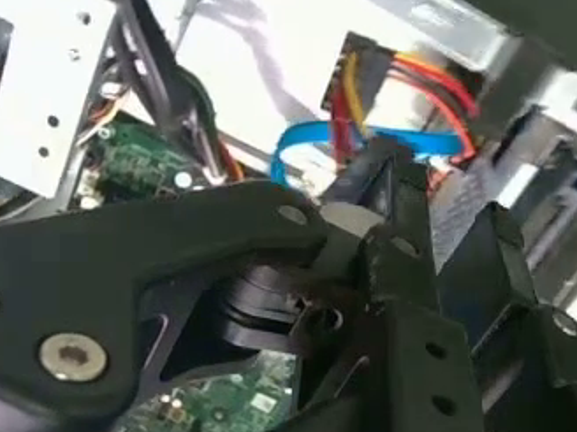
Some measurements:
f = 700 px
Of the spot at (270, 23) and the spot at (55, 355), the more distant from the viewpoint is the spot at (270, 23).
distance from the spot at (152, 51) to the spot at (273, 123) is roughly 14.6 cm
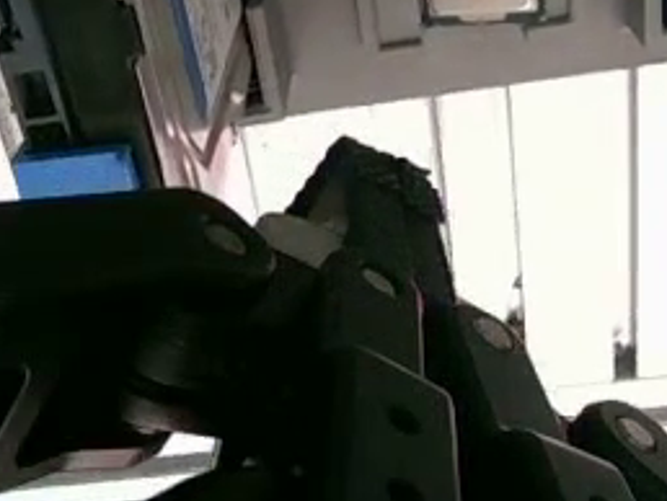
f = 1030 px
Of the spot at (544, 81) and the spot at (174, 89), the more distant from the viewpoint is the spot at (544, 81).
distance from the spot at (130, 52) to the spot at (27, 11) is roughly 1.7 cm
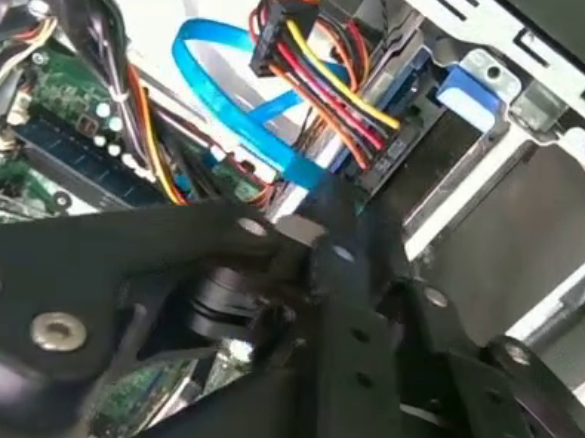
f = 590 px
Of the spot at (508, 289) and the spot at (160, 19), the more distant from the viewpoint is the spot at (160, 19).
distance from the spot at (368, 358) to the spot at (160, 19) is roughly 28.3 cm
